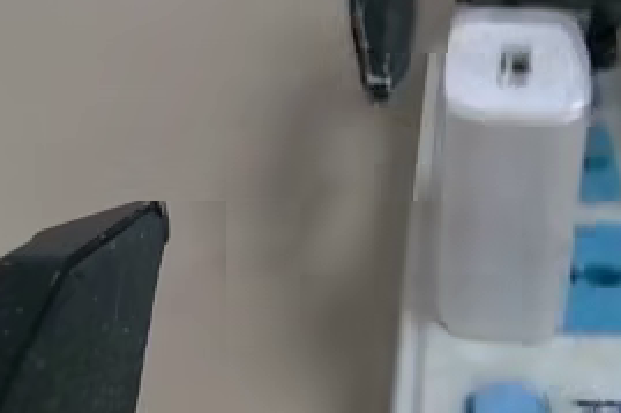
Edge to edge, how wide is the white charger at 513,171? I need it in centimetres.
2.4 cm
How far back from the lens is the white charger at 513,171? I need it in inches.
5.8 in
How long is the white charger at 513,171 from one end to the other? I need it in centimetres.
6.1 cm
